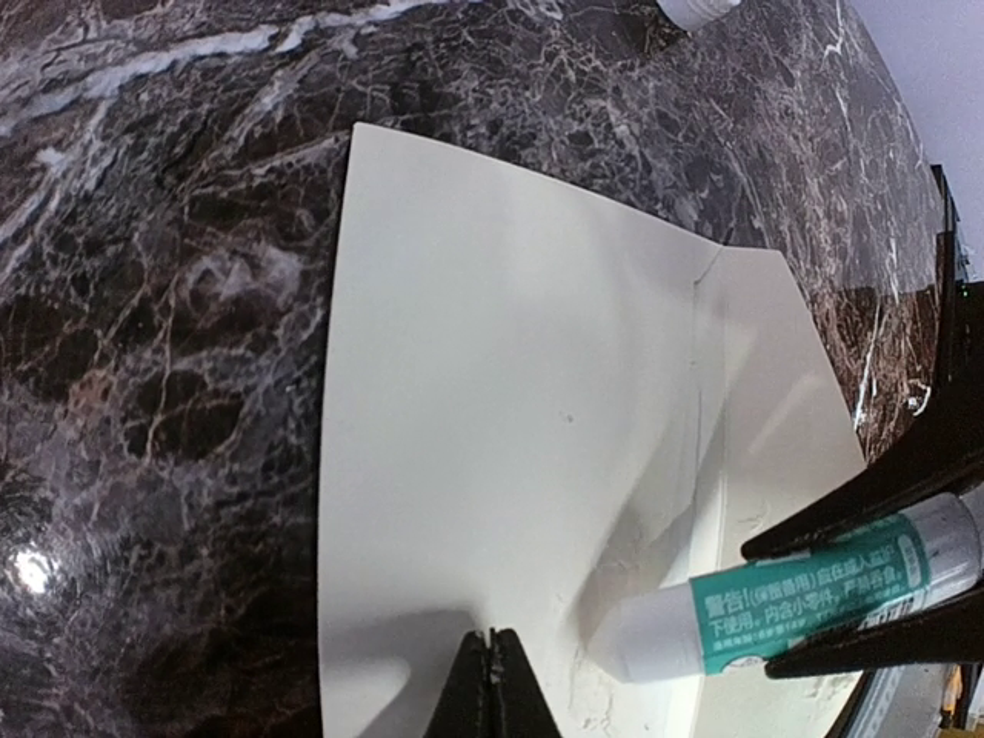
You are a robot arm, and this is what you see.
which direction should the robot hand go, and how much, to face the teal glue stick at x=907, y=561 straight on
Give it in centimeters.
Right 8.0 centimetres and up 2.4 centimetres.
